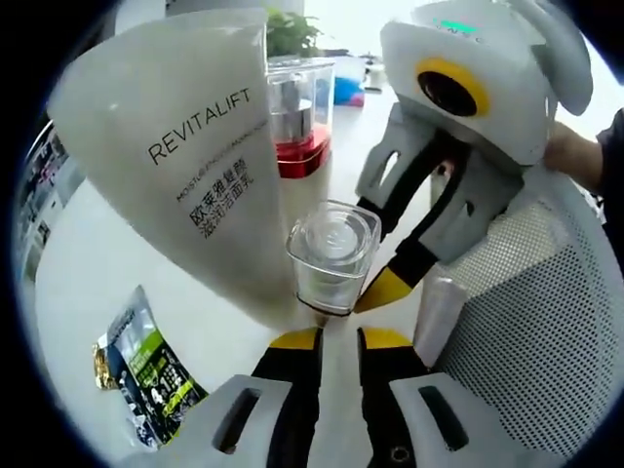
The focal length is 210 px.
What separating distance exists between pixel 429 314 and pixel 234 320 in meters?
0.170

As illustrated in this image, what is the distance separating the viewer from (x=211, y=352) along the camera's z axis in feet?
0.442

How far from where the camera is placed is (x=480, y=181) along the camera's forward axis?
0.080m

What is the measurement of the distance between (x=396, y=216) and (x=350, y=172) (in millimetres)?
179

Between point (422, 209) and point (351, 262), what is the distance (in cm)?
20.5

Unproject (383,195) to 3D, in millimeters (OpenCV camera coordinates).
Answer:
(29, -25, 112)

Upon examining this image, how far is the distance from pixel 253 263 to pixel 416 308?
15.8 centimetres

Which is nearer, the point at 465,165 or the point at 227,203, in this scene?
the point at 227,203

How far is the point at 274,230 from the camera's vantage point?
73 mm

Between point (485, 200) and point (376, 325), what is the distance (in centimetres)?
12.8

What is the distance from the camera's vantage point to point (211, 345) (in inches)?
5.44

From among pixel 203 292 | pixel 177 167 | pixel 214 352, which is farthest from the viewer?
pixel 203 292

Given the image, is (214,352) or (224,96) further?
(214,352)

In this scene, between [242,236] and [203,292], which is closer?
[242,236]

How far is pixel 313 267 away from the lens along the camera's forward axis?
2.98 inches

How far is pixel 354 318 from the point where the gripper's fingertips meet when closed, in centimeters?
4.8

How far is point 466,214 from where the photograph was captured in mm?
86

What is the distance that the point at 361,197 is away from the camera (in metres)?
0.119

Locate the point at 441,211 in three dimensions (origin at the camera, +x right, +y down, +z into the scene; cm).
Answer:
(5.5, -1.4, 9.4)

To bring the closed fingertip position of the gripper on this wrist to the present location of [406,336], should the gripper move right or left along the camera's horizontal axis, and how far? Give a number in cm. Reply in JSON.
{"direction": "right", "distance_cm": 6.6}

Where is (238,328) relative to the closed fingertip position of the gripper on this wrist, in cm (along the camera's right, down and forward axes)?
(-7.8, 2.5, 2.7)

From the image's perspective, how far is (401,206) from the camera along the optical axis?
0.377ft

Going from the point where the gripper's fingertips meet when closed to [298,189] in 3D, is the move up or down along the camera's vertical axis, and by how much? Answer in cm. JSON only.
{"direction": "up", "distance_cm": 7.2}

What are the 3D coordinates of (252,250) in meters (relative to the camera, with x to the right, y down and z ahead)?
(-0.026, 0.003, 0.062)

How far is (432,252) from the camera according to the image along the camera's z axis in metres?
0.097

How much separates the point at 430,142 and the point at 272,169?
0.082 meters

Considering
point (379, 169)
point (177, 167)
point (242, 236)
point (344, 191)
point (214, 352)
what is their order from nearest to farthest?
point (177, 167)
point (242, 236)
point (379, 169)
point (214, 352)
point (344, 191)
